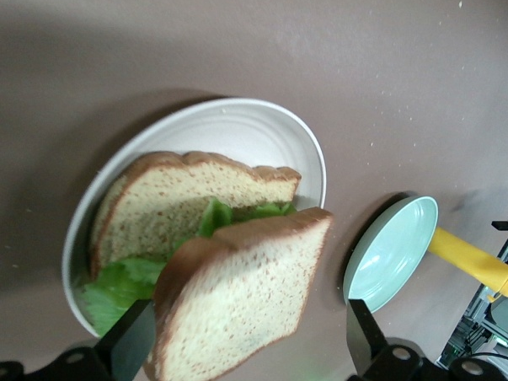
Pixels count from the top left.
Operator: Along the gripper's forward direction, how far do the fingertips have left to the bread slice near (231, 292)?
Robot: approximately 2.1 centimeters
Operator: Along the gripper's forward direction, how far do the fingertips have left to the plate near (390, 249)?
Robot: approximately 32.2 centimeters
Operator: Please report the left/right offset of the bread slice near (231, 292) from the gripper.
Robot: 1.3 centimeters left
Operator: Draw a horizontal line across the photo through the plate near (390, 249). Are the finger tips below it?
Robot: yep
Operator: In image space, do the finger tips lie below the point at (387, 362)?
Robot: nope
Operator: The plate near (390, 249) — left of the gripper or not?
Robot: nope
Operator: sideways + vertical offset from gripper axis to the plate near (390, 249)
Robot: 18.7 centimeters right, 6.8 centimeters down
